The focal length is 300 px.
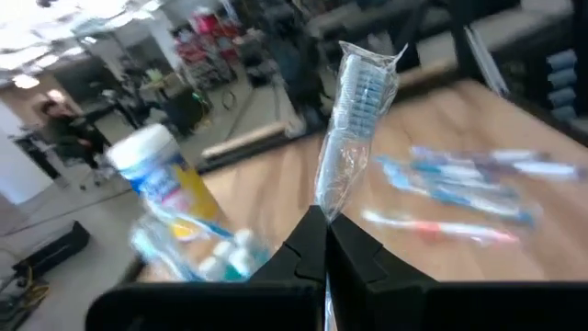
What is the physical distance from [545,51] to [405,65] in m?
0.292

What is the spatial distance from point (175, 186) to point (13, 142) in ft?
16.996

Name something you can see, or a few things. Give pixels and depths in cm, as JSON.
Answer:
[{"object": "plastic-wrapped toothbrush", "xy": [354, 119], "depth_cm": 11.1}]

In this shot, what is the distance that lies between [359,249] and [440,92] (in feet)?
2.444

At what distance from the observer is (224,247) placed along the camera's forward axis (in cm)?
35.4

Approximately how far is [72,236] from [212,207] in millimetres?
2869

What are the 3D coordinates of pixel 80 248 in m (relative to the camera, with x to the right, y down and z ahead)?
(-1.992, 0.741, 2.712)

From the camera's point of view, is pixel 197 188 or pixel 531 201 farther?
pixel 197 188

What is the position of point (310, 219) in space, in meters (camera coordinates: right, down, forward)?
(0.004, 0.016, 0.096)

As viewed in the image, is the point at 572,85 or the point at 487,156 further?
the point at 572,85

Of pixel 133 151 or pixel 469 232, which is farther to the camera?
pixel 133 151

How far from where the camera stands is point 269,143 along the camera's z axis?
2.662 ft

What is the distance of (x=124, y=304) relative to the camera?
36 mm

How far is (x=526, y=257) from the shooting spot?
31.0 centimetres

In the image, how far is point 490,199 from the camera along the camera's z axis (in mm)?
391

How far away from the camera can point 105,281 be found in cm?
210.8

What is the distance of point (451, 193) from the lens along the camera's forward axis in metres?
0.427

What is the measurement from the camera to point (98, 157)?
12.713 feet
